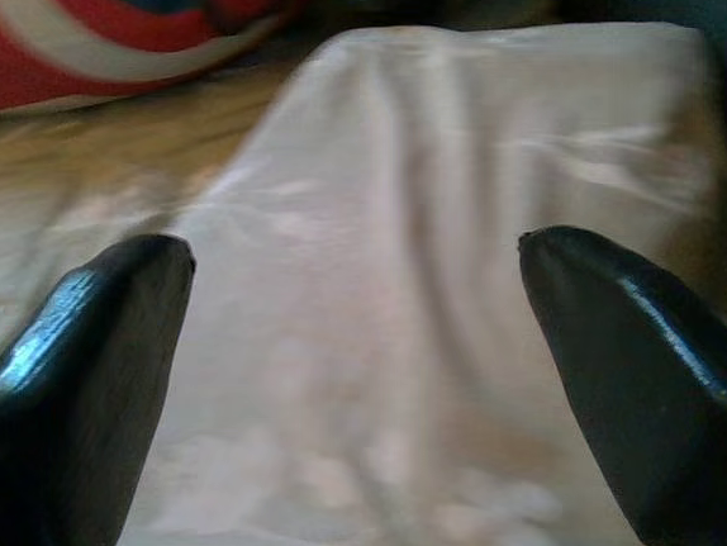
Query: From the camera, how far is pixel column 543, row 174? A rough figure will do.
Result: 0.32 m
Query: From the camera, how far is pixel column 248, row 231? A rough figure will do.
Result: 0.35 m
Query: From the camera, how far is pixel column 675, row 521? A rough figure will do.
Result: 0.07 m
